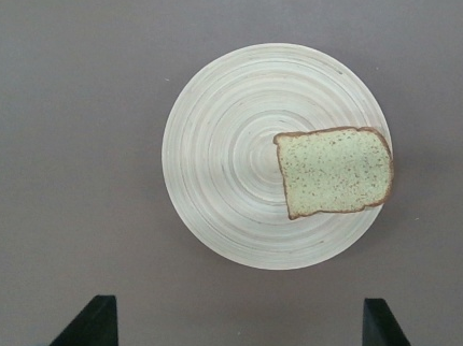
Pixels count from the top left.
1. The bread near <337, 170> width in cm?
14.0
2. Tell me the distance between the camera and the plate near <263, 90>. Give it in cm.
54.0
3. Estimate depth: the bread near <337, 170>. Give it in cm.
52.7
